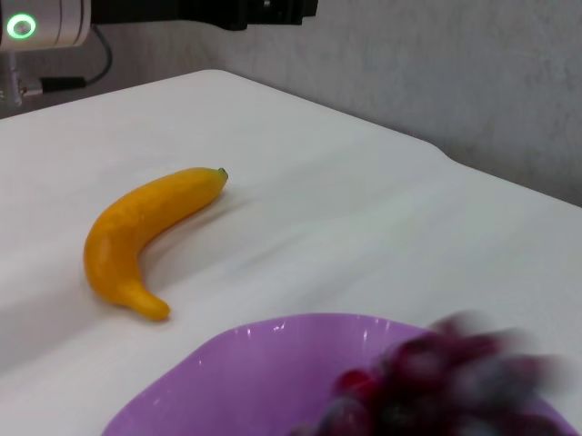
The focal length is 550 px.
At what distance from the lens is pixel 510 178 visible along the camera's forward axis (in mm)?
600

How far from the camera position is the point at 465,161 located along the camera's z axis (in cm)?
63.2

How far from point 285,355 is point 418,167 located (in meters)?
0.33

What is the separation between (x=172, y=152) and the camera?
0.60 meters

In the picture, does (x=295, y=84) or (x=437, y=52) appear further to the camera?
(x=295, y=84)

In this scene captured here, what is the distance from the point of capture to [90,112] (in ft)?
2.27

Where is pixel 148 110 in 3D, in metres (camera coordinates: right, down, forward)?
(-0.189, -0.139, 0.706)

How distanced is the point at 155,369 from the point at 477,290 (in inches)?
9.48

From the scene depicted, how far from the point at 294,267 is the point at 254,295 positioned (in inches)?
1.82

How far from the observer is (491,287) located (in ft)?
1.39

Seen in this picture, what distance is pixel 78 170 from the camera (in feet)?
1.83

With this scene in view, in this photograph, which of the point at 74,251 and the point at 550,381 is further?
the point at 74,251

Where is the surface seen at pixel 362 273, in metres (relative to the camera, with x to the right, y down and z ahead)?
(0.051, 0.043, 0.430)

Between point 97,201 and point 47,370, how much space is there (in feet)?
0.68

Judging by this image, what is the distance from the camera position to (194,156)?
1.953 feet

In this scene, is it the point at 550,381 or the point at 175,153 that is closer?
the point at 550,381

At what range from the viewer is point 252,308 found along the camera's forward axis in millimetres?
390

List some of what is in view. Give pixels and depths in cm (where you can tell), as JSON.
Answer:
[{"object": "dish", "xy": [228, 372], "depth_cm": 32.0}, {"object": "grapes", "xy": [436, 382]}]
